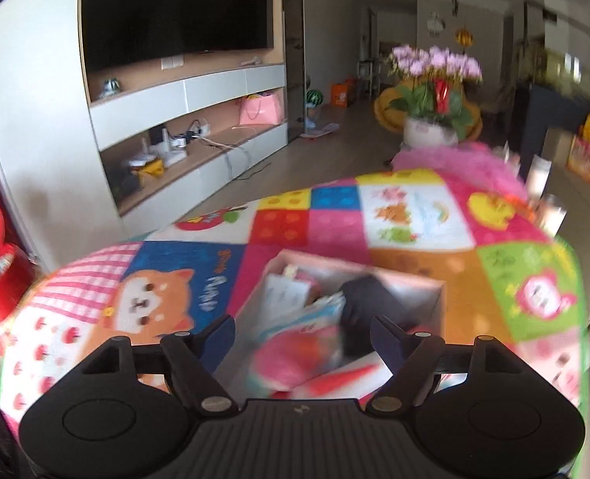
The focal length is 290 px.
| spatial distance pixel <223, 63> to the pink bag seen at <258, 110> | 51cm |
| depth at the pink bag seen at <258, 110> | 207cm |
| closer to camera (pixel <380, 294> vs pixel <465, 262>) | Pixel <380, 294> |
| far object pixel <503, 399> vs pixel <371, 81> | Pixel <371, 81> |
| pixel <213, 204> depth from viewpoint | 162cm |
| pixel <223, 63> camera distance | 164cm |
